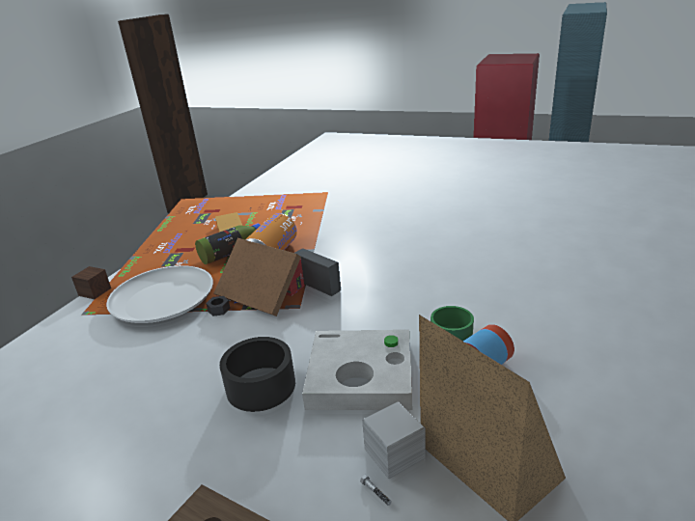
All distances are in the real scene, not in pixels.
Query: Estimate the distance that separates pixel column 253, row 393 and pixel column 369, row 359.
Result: 156 mm
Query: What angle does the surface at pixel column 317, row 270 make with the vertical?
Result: 0°
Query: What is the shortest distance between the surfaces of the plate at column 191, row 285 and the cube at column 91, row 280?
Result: 37 mm
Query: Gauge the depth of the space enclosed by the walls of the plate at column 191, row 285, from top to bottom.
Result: 17 mm
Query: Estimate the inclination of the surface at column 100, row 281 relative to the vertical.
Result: 0°
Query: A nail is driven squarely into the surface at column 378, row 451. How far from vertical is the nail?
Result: 90°
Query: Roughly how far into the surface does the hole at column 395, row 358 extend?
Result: 10 mm
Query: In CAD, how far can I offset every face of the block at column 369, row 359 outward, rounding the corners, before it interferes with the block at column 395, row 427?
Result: 34 mm
